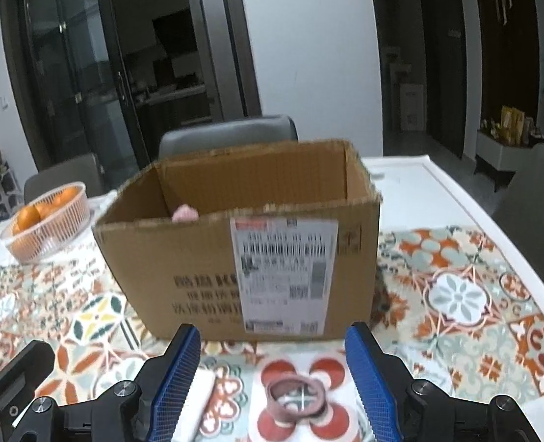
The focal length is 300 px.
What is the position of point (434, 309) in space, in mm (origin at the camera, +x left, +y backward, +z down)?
(-175, -280, 92)

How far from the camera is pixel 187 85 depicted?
134.04 inches

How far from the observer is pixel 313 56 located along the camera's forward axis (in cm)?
123.8

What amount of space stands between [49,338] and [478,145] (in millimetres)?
2722

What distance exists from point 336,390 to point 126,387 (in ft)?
0.682

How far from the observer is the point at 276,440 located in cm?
19.3

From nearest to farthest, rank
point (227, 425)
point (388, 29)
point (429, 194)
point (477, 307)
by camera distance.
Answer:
1. point (227, 425)
2. point (477, 307)
3. point (429, 194)
4. point (388, 29)

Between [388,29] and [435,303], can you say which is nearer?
[435,303]

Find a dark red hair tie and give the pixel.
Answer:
(297, 393)

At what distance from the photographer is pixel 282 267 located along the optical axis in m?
0.223

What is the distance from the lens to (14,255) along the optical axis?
486 millimetres

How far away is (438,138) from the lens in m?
2.894

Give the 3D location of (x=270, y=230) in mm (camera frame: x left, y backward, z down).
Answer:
(1, -206, 6)

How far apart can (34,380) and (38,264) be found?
55.9 centimetres

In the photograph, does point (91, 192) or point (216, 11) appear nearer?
point (91, 192)

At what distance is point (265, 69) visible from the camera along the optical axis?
50.71 inches

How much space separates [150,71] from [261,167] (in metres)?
3.763

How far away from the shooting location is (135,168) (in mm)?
1728
